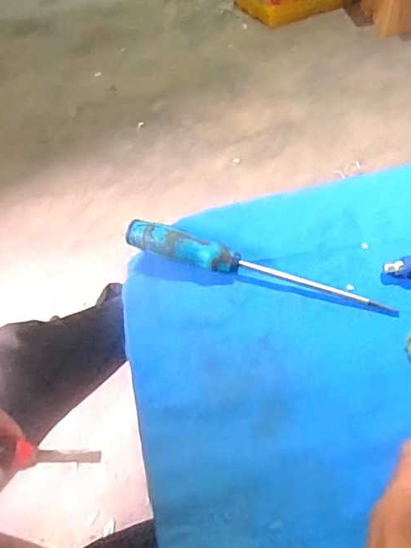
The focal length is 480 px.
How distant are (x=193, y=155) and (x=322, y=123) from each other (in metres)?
0.414

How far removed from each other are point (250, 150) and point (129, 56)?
609 millimetres

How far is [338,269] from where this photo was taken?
44.6 centimetres

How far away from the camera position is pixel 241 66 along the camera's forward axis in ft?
5.619

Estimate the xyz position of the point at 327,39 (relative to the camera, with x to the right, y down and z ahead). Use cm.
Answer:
(47.2, -91.2, 168.7)

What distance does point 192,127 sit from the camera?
150.6 cm

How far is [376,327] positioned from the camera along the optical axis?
412 millimetres

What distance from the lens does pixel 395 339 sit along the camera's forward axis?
404 mm

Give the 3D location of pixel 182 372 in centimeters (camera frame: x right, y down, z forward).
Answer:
(-1.7, 7.4, 41.1)

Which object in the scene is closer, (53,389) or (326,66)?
(53,389)

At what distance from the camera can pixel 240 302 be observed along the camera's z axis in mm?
435

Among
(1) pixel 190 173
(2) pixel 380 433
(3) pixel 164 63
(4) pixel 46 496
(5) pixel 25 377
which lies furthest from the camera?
(3) pixel 164 63

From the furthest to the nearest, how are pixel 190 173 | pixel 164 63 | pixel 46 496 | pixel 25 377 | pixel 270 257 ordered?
pixel 164 63, pixel 190 173, pixel 46 496, pixel 25 377, pixel 270 257

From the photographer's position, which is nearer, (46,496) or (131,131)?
(46,496)

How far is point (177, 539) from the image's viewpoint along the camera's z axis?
348 millimetres

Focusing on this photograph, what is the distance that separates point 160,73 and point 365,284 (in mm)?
1408

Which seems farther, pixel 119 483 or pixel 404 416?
pixel 119 483

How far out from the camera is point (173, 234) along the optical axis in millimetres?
442

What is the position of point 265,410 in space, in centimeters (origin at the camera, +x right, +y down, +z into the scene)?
(4.8, 10.0, 39.1)

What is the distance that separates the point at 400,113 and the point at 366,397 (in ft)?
4.484

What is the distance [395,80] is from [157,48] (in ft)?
2.786

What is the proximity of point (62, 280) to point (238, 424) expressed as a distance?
3.160ft

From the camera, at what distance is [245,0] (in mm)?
1771
